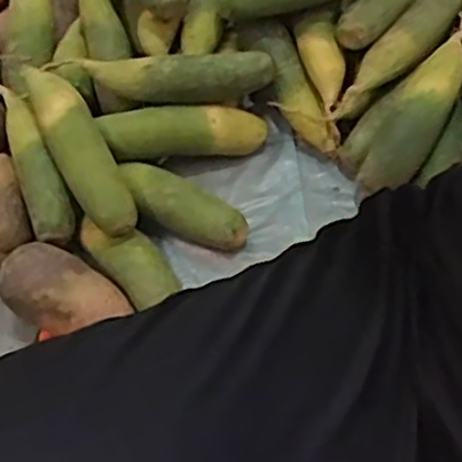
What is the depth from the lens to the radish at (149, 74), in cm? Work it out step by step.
Edge pixels: (51, 70), (271, 60)
Actual size across the line of sight: about 25.2 cm
Size in the image = sqrt((271 - 51)^2 + (70 - 60)^2) = 220 px
Focal length: about 760 px
Distance from the camera = focal length * actual size / size in the image = 760 * 25.2 / 220 = 87.1 cm
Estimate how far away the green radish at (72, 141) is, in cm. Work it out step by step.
Edge pixels: (34, 67), (118, 236)
Actual size across the line of sight: about 20.1 cm
Size in the image = sqrt((118 - 34)^2 + (236 - 67)^2) = 189 px
Distance from the camera = focal length * actual size / size in the image = 760 * 20.1 / 189 = 80.8 cm
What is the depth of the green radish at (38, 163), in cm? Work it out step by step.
Edge pixels: (14, 93), (62, 246)
Actual size across the line of sight: about 17.8 cm
Size in the image = sqrt((62 - 14)^2 + (246 - 93)^2) = 160 px
Distance from the camera = focal length * actual size / size in the image = 760 * 17.8 / 160 = 84.5 cm
